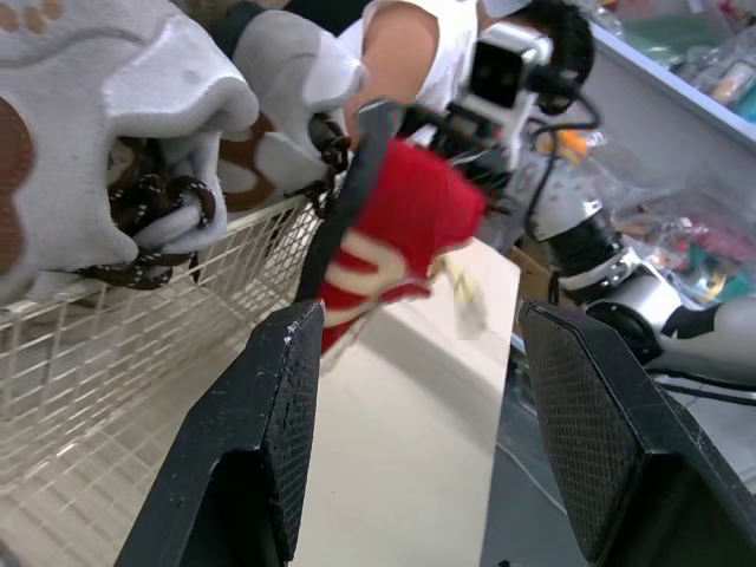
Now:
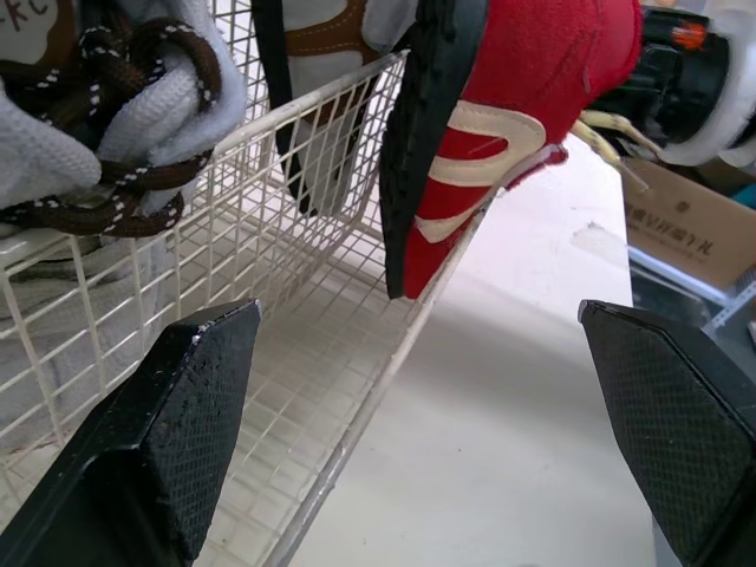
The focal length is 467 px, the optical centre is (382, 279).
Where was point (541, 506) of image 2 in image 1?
[390, 546]
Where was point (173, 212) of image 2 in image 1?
[165, 278]
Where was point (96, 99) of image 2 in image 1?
[142, 213]
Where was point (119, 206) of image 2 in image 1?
[140, 272]
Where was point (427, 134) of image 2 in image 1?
[337, 249]
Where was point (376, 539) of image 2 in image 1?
hidden
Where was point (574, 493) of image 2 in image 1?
[419, 540]
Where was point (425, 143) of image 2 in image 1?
[336, 254]
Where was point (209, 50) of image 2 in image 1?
[211, 197]
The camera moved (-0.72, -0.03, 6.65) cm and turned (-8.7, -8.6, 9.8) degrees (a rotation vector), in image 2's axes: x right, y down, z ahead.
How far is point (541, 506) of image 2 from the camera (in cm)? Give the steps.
Match in image 1: (390, 546)
Lens distortion: small
With the camera's turn undone = (390, 546) rotated by (8.7, 8.6, -9.8) degrees = (495, 453)
Shift in y = 453 − 506 = -53 px
Pixels from centre = 453 − 279 = 174 px
Depth = (focal length × move down − pixels from centre × move ahead) / shift = (467 × (-0.03) − 174 × 6.65) / (-53) = (-14.01 − 1157.1) / (-53) = -1171.11 / (-53) = 22.1 cm
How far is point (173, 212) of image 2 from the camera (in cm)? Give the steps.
Match in image 1: (165, 278)
Lens distortion: small
With the camera's turn undone = (165, 278) rotated by (8.7, 8.6, -9.8) degrees = (241, 238)
Shift in x = 241 − 173 = 68 px
Pixels from centre = 241 − 382 = -141 px
Depth = (focal length × move right − pixels from centre × move ahead) / shift = (467 × (-0.72) − (-141) × 6.65) / 68 = (-336.24 − (-937.65)) / 68 = 601.41 / 68 = 8.8 cm
